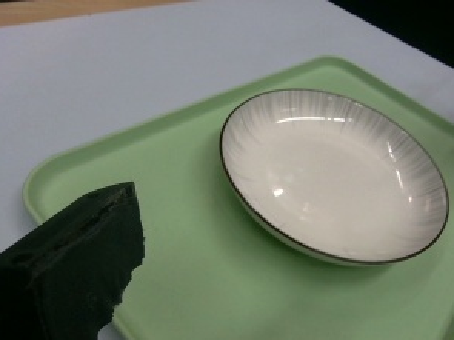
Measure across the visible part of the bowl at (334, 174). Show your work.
Physical size: about 17.6 cm
Edges: (224, 123), (440, 231)
Size in pixels = sqrt((440 - 224)^2 + (231 - 123)^2) = 241 px
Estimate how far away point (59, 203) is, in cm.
21.4
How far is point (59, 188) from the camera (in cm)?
22.1
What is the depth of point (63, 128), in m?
0.262
